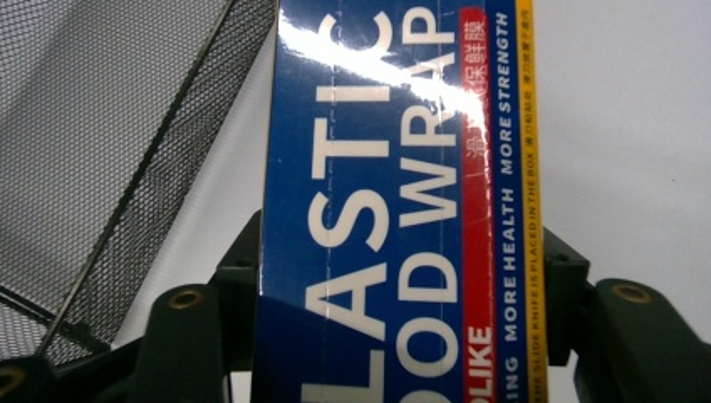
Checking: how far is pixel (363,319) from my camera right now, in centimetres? 6.8 cm.
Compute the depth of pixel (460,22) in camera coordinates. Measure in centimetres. 7.5 cm.
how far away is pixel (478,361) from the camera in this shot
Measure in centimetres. 6.6 cm.
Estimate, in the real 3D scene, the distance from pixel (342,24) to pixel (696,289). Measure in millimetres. 240 mm.
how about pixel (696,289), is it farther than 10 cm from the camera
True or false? True.
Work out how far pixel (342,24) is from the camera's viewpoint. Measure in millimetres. 77 mm.
